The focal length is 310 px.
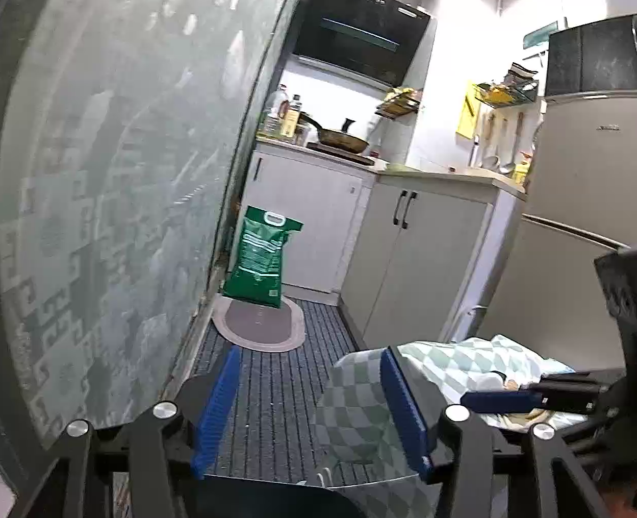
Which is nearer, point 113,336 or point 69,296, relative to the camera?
point 69,296

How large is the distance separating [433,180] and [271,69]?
115.7cm

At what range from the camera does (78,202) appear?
6.68 inches

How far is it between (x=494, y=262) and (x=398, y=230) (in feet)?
1.502

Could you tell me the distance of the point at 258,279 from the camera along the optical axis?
136.6cm

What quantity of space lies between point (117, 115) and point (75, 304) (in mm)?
150

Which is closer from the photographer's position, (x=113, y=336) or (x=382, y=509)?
(x=382, y=509)

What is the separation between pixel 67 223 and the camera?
0.528 feet

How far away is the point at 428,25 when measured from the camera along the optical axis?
4.692ft

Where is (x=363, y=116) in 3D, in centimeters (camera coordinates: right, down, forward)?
(28.6, -89.1, 180.4)

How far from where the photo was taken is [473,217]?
27.44 inches

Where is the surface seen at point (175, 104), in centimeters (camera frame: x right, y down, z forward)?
(-16.3, -18.0, 30.4)

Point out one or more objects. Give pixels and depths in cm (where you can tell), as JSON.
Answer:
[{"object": "fridge", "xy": [609, 219]}, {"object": "table", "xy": [364, 392], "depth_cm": 35.8}, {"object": "green sack", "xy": [262, 260], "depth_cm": 137.5}, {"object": "oval mat", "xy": [262, 326], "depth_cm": 119.3}]

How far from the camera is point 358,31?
59.39 inches

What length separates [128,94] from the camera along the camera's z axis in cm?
19.1

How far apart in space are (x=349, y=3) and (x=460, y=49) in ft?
2.384

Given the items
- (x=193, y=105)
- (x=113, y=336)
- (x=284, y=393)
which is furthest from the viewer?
(x=284, y=393)

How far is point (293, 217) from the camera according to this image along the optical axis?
1.458 meters
